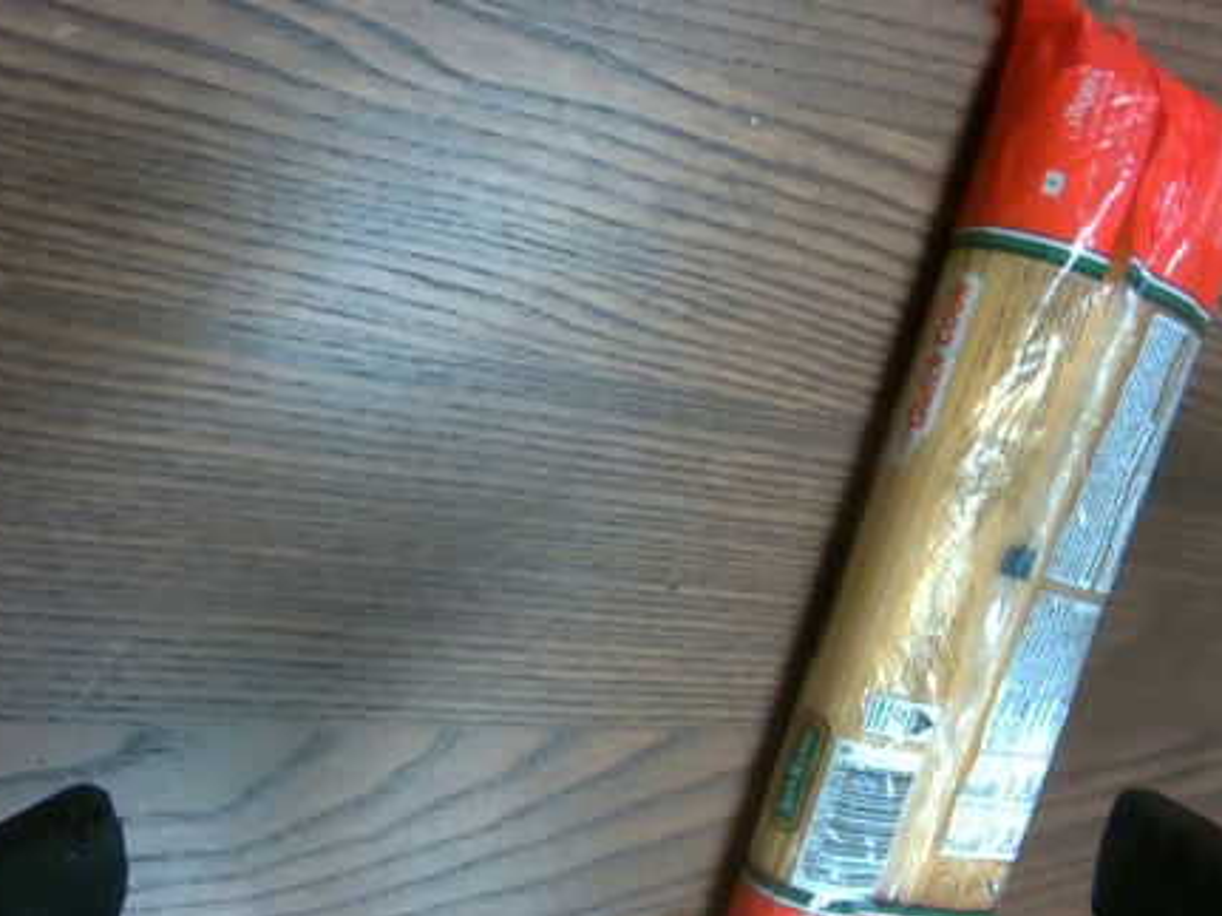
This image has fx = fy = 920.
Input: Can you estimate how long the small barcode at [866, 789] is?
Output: 4.0 centimetres.
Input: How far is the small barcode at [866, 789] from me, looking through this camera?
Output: 24.5 centimetres.
